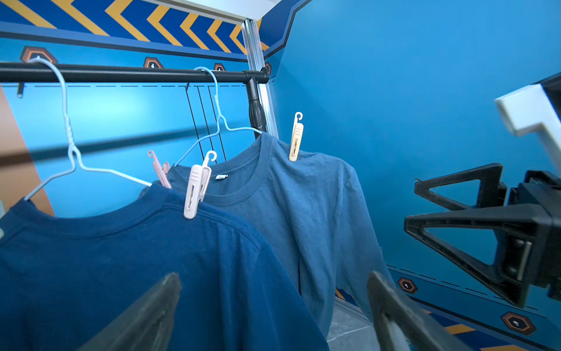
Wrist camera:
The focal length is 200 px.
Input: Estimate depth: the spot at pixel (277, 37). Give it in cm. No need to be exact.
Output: 65 cm from the camera.
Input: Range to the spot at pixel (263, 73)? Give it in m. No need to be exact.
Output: Somewhere near 0.41 m.
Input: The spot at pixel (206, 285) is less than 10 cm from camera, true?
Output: no
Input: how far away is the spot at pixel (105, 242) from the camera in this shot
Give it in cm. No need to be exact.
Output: Somewhere near 24 cm.
